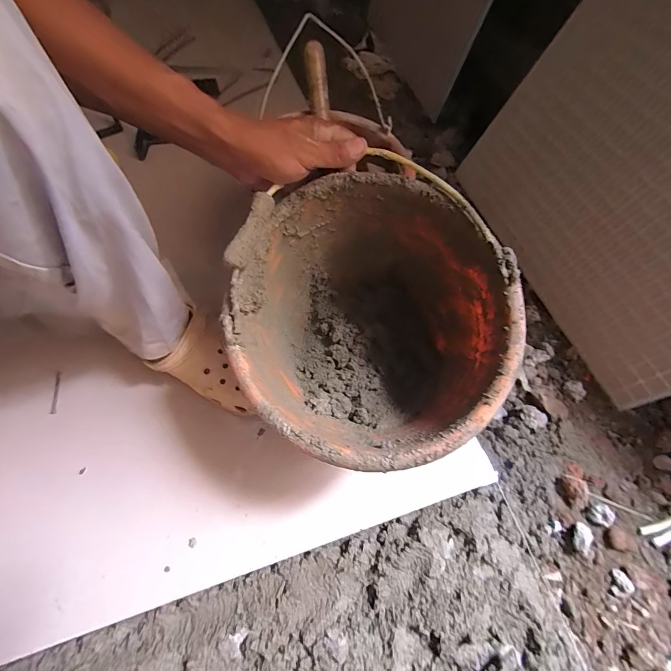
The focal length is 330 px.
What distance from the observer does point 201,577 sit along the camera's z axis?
37.1 cm

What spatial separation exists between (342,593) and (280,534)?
0.095 m

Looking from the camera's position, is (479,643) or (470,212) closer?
(470,212)

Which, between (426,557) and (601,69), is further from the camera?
(601,69)

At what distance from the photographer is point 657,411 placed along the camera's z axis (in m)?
0.538

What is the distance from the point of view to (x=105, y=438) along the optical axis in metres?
0.453

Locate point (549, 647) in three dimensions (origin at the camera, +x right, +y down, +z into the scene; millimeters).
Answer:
(225, 329, 351)

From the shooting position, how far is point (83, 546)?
0.384 metres

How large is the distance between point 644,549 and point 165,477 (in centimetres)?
63.2

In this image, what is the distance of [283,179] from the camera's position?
1.077 feet

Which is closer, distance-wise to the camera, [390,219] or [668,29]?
[390,219]

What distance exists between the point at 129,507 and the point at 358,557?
0.939 feet

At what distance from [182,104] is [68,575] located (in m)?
0.503

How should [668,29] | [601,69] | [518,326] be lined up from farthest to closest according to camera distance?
[601,69] → [668,29] → [518,326]

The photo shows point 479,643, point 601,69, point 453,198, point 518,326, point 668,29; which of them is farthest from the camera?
point 601,69

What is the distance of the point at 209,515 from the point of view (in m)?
0.406

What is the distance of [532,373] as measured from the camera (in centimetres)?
54.3

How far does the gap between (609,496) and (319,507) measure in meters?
0.409

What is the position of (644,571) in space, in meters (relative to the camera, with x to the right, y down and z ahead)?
(0.386, 0.295, 0.417)

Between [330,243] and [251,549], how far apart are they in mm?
375

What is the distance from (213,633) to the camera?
1.164 ft

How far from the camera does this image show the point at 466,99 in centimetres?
97.7

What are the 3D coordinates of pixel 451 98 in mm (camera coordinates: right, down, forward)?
(342, -700, 987)
